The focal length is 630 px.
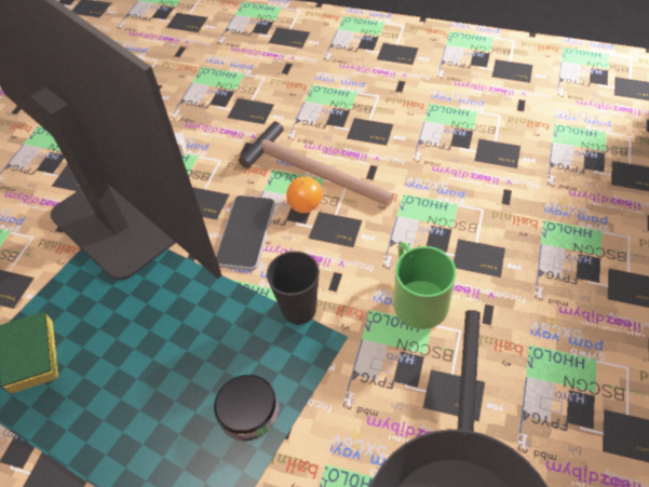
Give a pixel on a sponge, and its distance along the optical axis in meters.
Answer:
[27,352], 0.937 meters

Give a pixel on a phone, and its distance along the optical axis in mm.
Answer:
(245, 232), 1077 mm

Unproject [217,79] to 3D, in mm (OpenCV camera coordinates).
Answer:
(-222, -342, 1332)

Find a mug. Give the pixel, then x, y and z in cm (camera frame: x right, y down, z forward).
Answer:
[422, 279], at (15.6, 5.7, 100.0)

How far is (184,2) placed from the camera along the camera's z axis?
1.503 metres

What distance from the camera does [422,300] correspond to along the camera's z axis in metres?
0.893

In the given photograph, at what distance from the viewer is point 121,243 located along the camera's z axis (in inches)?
42.22

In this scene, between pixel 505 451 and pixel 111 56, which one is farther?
pixel 505 451

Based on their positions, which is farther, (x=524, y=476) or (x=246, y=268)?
(x=246, y=268)

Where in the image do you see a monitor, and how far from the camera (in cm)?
(91,124), 86.1 cm

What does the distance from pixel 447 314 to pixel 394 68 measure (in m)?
0.596

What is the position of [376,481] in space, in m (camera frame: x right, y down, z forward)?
(0.065, 0.297, 0.790)

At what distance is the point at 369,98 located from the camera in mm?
1272

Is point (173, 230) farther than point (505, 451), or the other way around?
point (173, 230)

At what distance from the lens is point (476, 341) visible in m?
0.869

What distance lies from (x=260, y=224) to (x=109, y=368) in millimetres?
330

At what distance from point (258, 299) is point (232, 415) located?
0.672ft

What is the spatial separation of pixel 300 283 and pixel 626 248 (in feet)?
1.769

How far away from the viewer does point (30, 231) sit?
111.5 cm

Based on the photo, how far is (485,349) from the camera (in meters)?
0.932

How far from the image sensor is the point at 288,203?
108.7 cm
